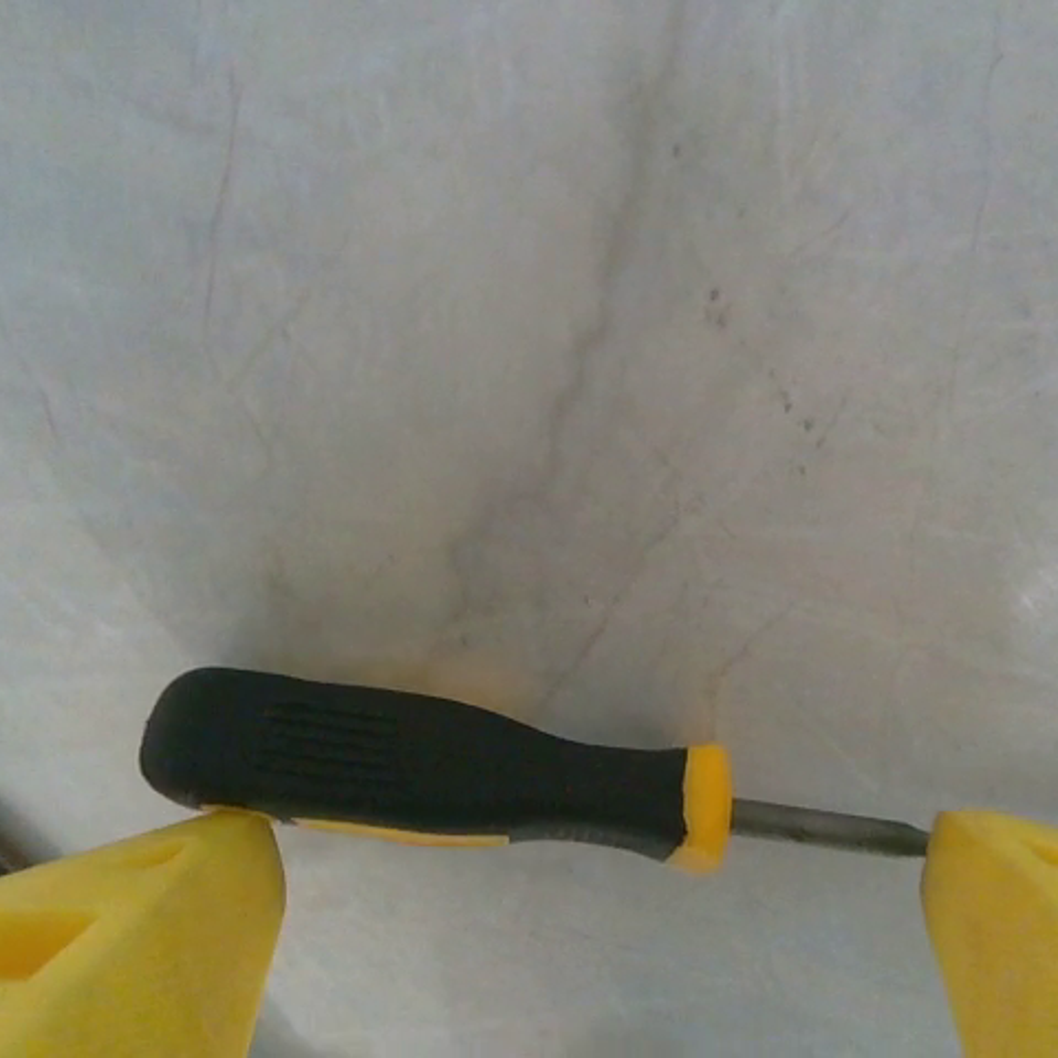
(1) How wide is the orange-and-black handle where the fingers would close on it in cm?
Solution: 1.4cm
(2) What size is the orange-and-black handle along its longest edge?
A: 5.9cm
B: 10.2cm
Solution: A
